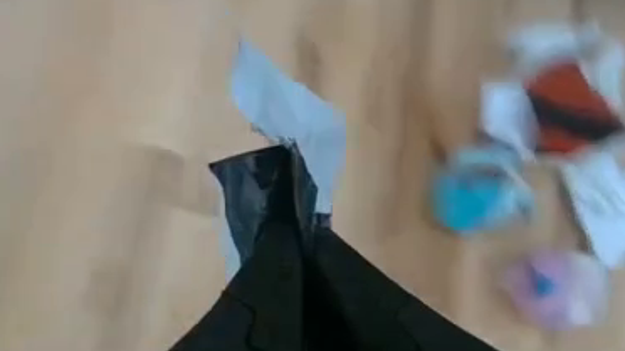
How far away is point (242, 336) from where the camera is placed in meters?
0.063

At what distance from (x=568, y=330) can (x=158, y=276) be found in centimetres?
23.0

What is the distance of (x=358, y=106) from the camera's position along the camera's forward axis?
0.334 m

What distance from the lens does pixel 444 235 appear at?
1.059ft

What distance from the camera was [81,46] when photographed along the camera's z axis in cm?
31.7

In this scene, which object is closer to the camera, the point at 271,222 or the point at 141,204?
the point at 271,222

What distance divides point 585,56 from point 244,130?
226 millimetres

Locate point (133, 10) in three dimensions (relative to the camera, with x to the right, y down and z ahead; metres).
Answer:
(-0.112, -0.103, 0.328)

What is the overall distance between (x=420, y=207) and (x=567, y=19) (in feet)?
0.547

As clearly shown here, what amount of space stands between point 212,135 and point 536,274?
0.664 feet

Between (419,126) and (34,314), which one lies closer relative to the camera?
(34,314)

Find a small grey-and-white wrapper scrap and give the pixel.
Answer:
(278, 130)

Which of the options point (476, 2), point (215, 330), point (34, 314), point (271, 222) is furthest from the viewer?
point (476, 2)

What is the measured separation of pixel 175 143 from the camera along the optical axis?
1.021 ft

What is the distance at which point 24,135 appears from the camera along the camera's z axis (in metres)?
0.298

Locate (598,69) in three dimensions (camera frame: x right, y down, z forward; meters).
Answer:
(0.182, -0.068, 0.365)

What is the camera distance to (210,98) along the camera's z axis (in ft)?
1.050

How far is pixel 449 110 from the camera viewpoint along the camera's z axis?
13.50 inches
